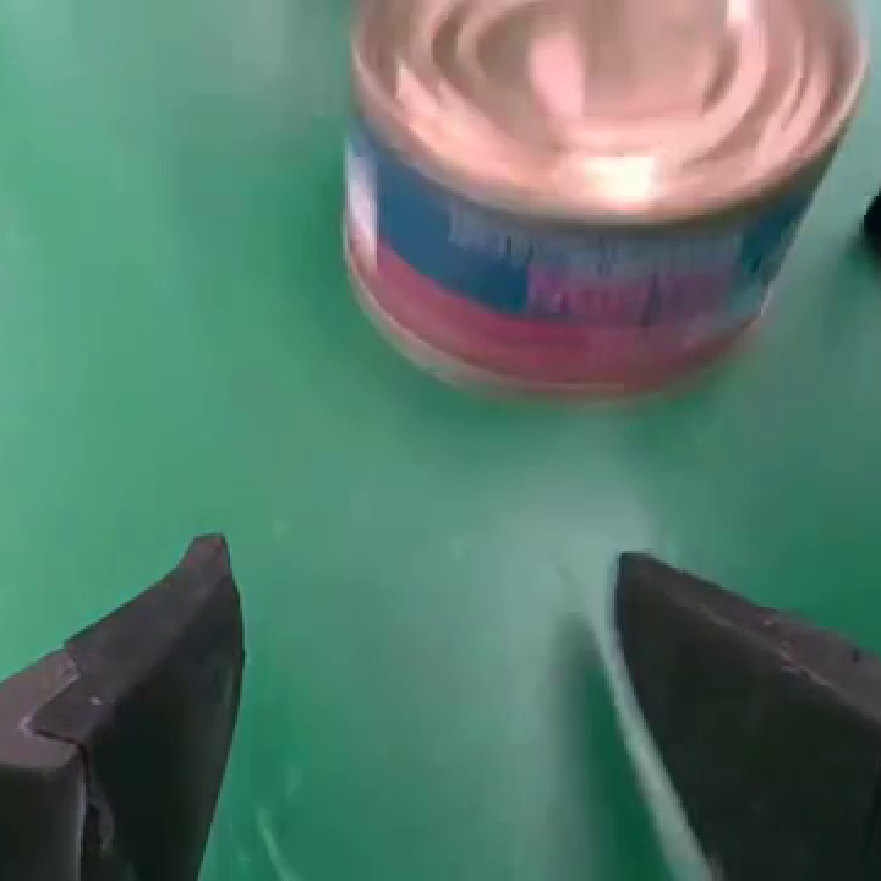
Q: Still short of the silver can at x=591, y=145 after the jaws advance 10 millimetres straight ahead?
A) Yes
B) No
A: A)
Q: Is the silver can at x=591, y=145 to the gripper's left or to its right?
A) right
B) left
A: A)
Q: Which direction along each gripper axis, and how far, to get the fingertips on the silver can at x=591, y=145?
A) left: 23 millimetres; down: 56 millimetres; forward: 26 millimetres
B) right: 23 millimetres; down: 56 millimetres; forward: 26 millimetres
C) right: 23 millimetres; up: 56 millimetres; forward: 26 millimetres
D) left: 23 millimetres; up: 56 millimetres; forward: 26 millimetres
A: C)
